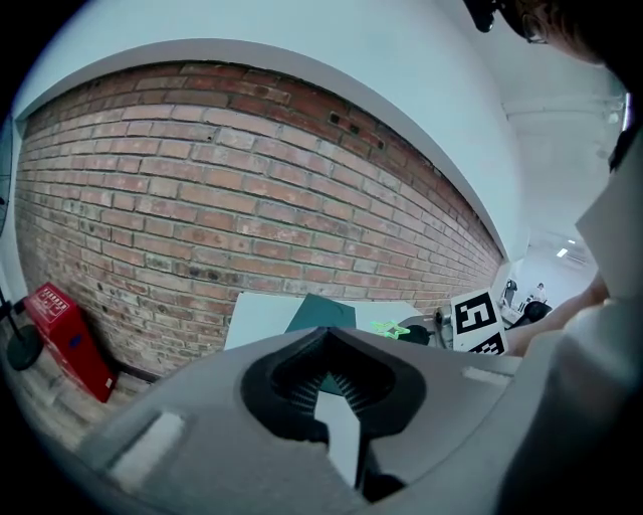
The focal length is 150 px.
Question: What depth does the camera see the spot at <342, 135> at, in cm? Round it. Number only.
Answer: 42

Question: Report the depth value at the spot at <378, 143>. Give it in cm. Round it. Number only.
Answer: 46

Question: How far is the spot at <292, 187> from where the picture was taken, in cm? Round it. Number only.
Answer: 43

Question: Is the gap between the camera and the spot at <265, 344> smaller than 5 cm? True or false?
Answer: False.

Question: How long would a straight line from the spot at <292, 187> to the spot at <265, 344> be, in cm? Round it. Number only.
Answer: 44

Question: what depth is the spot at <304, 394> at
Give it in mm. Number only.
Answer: 67

